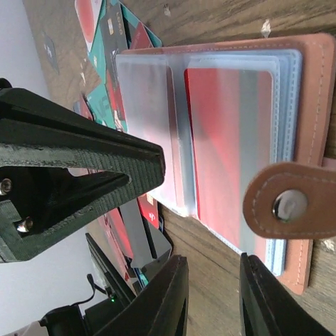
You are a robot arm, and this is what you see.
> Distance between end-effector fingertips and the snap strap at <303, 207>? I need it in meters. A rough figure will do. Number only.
0.04
